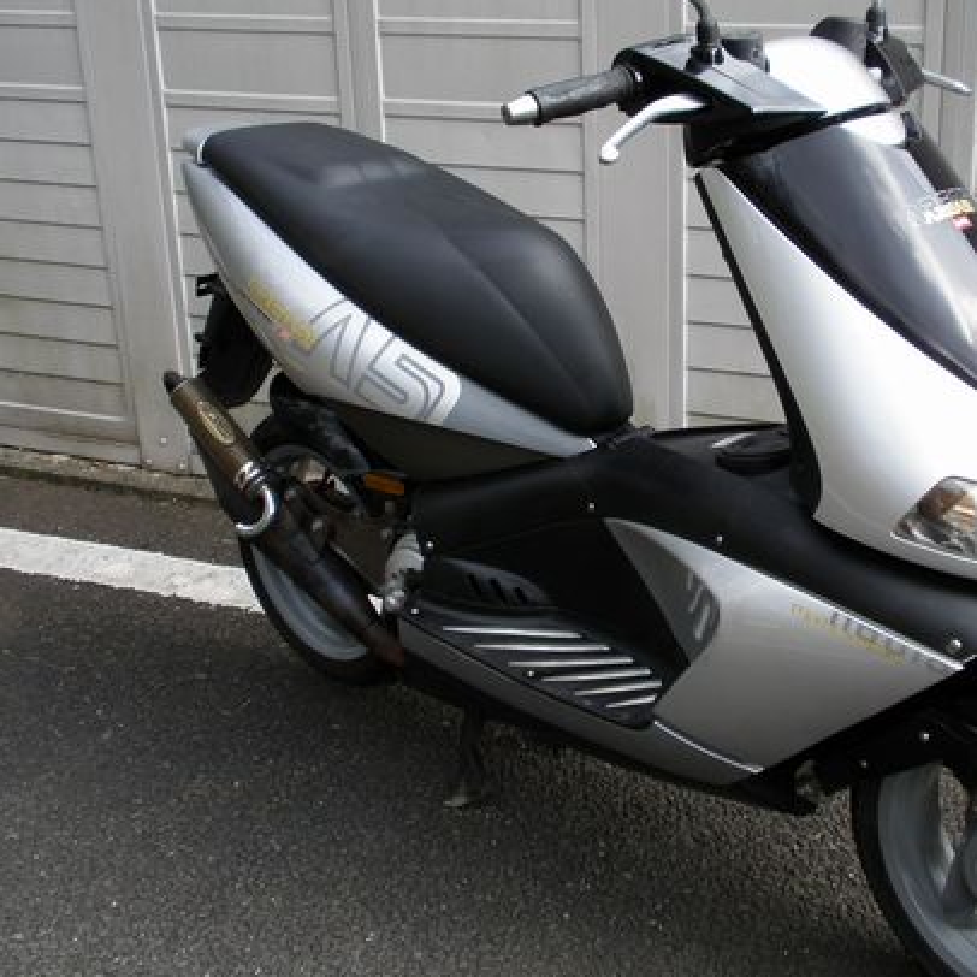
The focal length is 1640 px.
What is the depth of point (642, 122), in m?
1.631
